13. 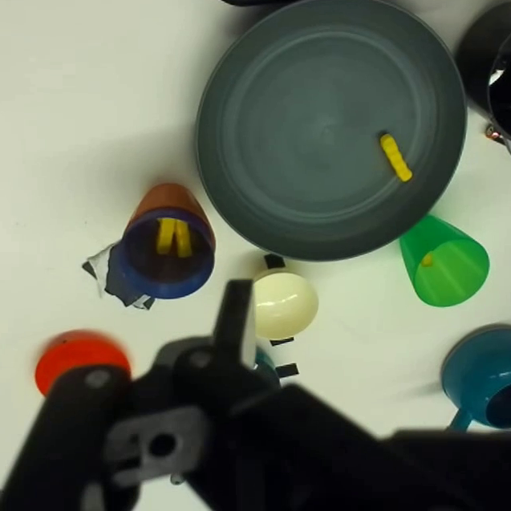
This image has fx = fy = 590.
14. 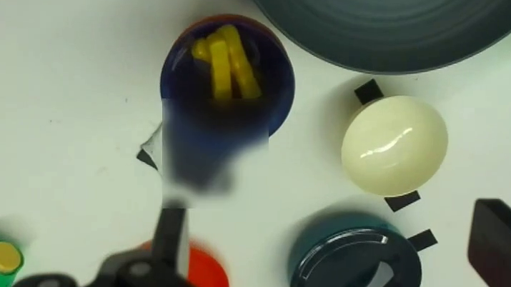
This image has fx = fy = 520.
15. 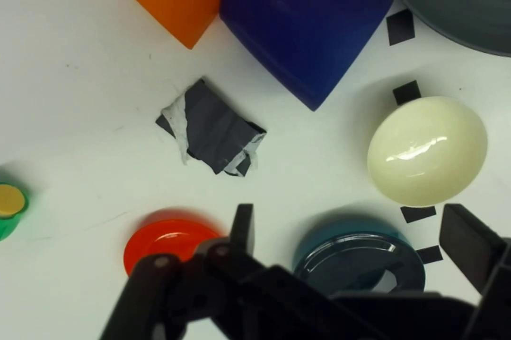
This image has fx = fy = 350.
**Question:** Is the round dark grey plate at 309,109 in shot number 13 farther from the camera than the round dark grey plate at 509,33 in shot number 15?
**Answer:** Yes

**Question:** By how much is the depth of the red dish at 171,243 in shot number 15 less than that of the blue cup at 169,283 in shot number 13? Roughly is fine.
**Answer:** 0.19 meters

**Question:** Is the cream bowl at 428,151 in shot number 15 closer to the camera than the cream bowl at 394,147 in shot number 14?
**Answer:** Yes

